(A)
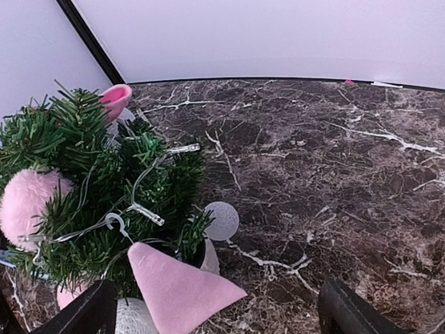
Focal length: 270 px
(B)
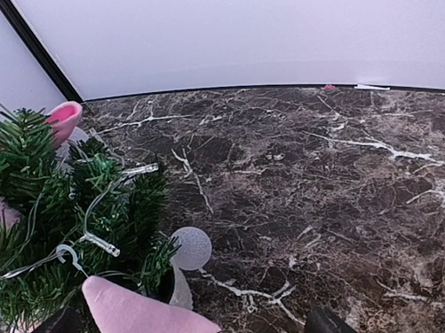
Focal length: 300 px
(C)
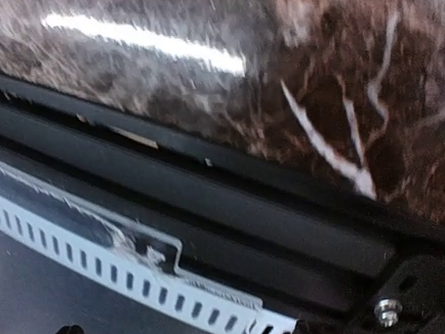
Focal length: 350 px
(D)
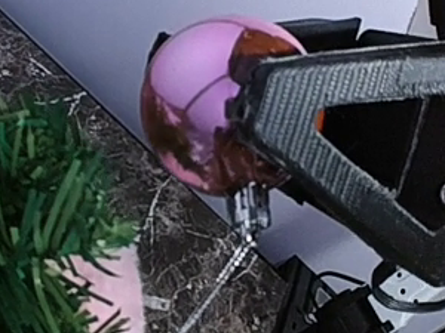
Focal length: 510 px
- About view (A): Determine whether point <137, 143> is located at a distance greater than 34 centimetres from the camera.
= No.
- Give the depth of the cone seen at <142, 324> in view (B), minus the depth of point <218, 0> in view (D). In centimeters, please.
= -52.3
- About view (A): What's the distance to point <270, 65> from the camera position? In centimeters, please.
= 58.4
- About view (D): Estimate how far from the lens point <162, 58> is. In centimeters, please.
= 12.6
